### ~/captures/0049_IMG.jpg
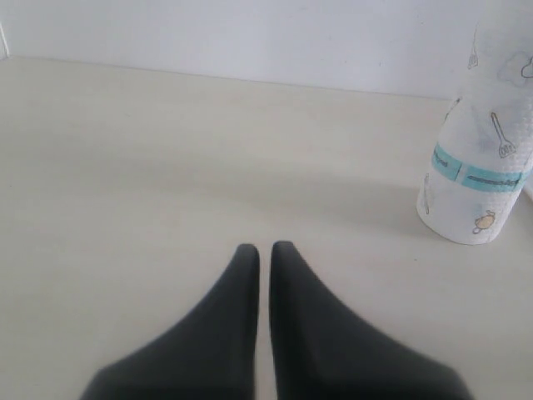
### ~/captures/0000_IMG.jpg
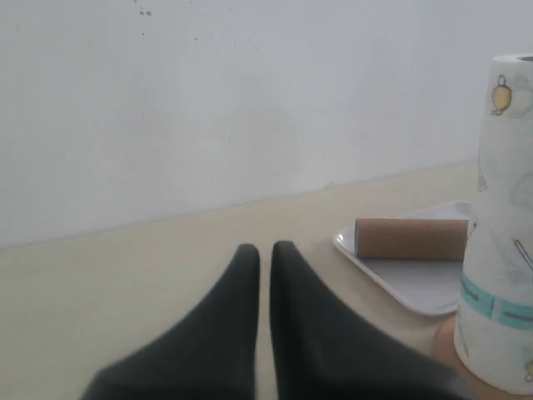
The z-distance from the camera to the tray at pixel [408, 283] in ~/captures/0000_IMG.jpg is 0.485 m.
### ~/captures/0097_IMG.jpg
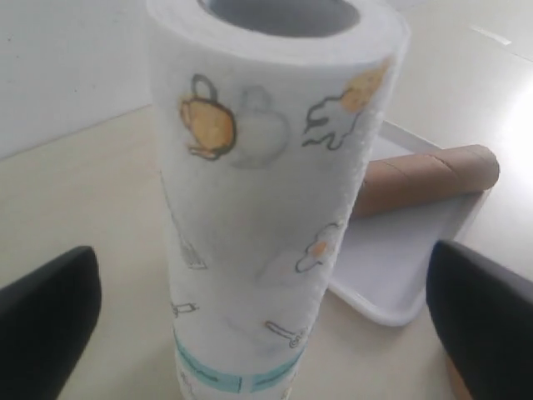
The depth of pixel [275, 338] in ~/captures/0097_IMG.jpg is 0.181 m.
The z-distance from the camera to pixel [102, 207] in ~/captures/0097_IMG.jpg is 0.371 m.
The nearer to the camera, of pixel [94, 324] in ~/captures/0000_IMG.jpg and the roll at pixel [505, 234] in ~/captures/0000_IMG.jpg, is the roll at pixel [505, 234] in ~/captures/0000_IMG.jpg.
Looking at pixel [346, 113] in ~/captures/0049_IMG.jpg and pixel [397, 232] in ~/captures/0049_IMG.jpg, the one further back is pixel [346, 113] in ~/captures/0049_IMG.jpg.
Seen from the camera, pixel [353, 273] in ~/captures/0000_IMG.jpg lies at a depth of 0.511 m.
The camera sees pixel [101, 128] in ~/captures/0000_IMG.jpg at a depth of 0.614 m.
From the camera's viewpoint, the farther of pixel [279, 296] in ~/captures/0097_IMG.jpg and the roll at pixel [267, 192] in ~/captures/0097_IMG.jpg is pixel [279, 296] in ~/captures/0097_IMG.jpg.
